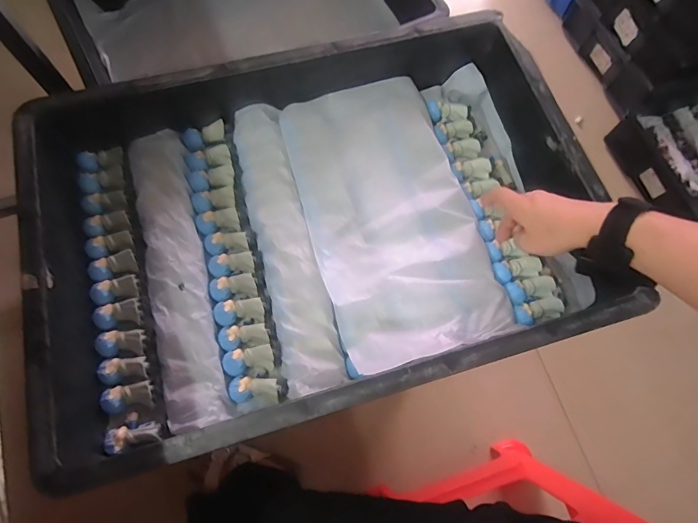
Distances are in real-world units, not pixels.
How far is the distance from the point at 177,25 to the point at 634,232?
33.45 inches

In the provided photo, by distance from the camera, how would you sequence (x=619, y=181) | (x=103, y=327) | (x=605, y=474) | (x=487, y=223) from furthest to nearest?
(x=619, y=181), (x=605, y=474), (x=487, y=223), (x=103, y=327)

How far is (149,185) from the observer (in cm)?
50.3

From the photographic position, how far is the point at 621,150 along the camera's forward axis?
1134 mm

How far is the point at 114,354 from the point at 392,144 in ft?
1.298

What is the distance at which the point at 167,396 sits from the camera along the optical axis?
42.8 centimetres

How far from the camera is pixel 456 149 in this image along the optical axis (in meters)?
0.550

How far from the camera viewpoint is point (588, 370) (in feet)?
3.040

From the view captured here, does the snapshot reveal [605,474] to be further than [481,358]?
Yes

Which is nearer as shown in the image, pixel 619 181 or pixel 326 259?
pixel 326 259

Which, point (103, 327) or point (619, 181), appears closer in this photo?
point (103, 327)

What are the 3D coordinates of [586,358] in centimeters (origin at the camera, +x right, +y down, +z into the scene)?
(53.1, 21.7, 92.8)

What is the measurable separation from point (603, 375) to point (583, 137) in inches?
27.32

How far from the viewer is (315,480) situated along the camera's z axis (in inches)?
35.45

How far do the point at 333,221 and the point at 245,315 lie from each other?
147 millimetres

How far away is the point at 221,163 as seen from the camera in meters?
0.530

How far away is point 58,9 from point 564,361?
1179 mm

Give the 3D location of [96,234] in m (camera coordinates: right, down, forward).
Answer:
(-0.295, -0.032, 0.496)

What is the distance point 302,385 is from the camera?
0.416 m

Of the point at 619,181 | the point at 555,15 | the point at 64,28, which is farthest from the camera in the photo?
the point at 555,15

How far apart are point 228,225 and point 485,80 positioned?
0.399m

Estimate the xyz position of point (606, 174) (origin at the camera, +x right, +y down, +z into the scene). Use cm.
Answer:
(73.1, -24.8, 119.0)

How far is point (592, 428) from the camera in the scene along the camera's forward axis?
3.001ft
